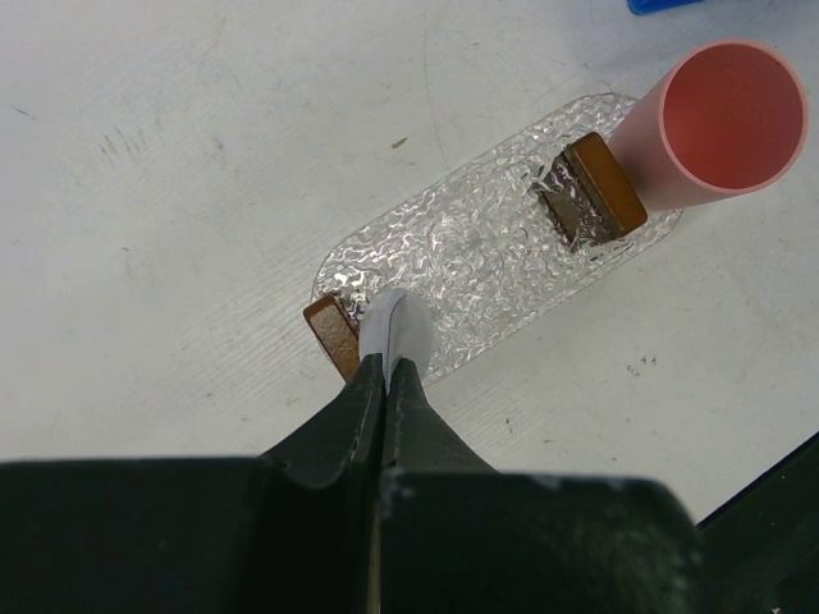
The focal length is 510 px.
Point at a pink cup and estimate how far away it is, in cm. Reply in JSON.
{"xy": [718, 131], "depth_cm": 30.3}
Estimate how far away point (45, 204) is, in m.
0.340
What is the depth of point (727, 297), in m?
0.362
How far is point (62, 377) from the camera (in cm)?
33.9
